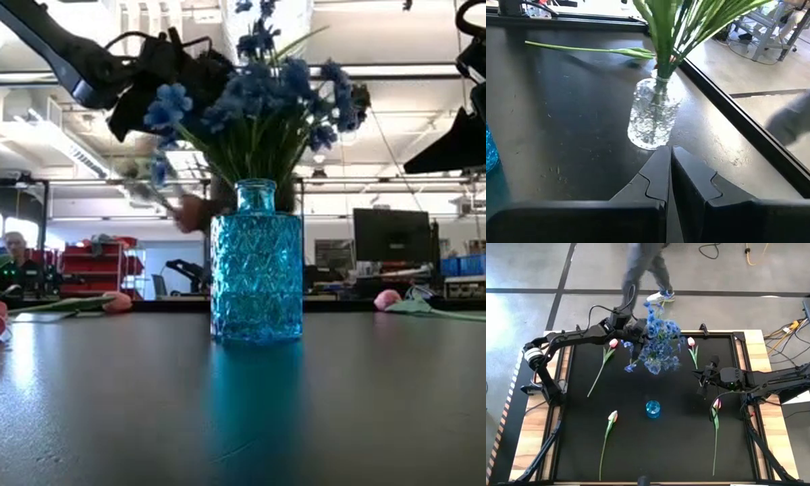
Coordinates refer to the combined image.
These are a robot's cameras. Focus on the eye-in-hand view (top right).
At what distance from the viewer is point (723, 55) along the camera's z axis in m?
2.895

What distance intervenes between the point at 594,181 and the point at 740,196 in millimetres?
229

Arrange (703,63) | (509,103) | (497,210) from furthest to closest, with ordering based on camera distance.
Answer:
(703,63), (509,103), (497,210)

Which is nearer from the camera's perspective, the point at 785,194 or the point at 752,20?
the point at 785,194

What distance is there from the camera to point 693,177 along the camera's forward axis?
0.233ft

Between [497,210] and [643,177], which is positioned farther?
[497,210]

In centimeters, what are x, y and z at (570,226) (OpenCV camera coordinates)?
(-1.2, 1.6, 3.5)

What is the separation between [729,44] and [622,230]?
143.17 inches

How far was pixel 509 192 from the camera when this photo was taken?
235 mm

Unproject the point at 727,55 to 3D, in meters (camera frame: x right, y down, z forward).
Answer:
(1.073, -0.890, 2.915)

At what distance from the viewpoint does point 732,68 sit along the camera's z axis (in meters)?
2.625

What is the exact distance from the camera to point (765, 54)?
309.3 centimetres

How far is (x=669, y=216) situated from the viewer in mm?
249

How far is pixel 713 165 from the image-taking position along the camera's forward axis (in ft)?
1.050

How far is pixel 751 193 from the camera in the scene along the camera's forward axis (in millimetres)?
294

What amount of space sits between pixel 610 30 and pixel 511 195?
52.5 cm

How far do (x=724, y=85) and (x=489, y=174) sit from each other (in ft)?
7.516

